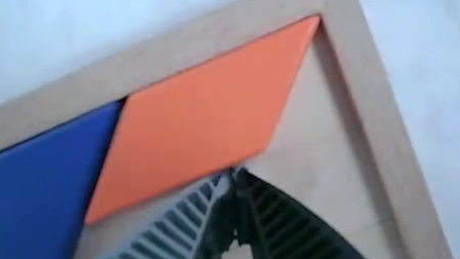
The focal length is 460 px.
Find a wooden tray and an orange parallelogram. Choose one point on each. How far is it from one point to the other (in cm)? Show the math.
Wooden tray: pixel (369, 95), depth ≈ 12.6 cm
Orange parallelogram: pixel (206, 116), depth ≈ 12.5 cm
Gap across the image ≈ 4.5 cm
Depth gap = 12.6 − 12.5 = 0.1 cm
Total distance = √(gap across the image² + depth gap²) = √(4.5² + 0.1²) = 4.5 cm
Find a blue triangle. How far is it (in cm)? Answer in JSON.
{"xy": [31, 196], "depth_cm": 12.8}
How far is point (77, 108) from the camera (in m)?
0.125
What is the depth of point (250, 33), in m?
0.121
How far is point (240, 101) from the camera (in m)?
0.125
